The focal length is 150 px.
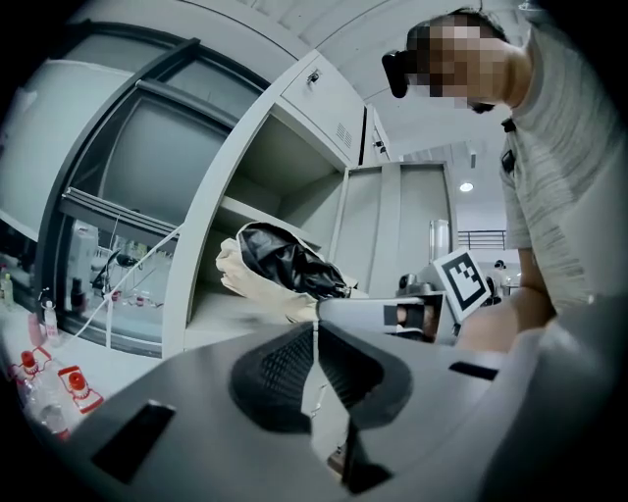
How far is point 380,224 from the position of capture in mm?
285

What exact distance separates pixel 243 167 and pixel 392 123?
176.3 centimetres

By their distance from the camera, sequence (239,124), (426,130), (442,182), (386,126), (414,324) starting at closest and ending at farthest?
(414,324)
(239,124)
(442,182)
(426,130)
(386,126)

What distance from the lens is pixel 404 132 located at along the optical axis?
1176 millimetres

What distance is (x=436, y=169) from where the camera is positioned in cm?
24.7

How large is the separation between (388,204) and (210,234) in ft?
1.844

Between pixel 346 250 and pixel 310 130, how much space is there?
0.278 m

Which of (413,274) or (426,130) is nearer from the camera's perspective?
(413,274)

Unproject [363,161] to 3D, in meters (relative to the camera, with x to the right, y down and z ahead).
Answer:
(0.149, -0.273, 0.395)

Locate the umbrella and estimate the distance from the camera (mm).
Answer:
(279,264), 141 mm

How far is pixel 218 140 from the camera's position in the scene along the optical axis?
2.375 ft

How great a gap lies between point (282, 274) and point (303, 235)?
0.679 ft

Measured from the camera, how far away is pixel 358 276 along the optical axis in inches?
11.42

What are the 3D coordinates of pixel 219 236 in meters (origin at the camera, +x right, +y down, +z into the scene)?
(-0.349, -0.054, 0.490)

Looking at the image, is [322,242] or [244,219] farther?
[322,242]

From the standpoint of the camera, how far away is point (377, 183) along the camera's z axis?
0.312 meters

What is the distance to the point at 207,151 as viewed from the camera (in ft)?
2.279

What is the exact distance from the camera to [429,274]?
13.7cm
